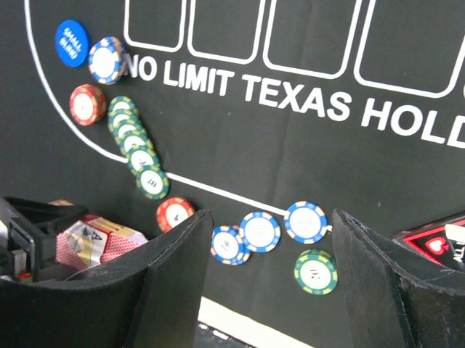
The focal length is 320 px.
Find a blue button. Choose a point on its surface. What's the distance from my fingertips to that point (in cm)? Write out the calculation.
Where the fingertips would meet: at (269, 234), depth ≈ 14.8 cm
Blue button: at (71, 34), depth ≈ 34.2 cm
Ahead = object depth − fingertip depth = 34.2 − 14.8 = 19.4 cm
Right of the fingertips ≈ -21.9 cm
Down from the fingertips ≈ -18.4 cm
Straight-line distance = √(ahead² + right² + down²) = √(19.4² + (-21.9)² + (-18.4)²) = 34.6 cm
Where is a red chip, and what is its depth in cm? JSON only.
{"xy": [176, 209], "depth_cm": 32.2}
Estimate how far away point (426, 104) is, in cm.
23.2
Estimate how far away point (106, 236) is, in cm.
33.3
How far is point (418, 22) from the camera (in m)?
0.22
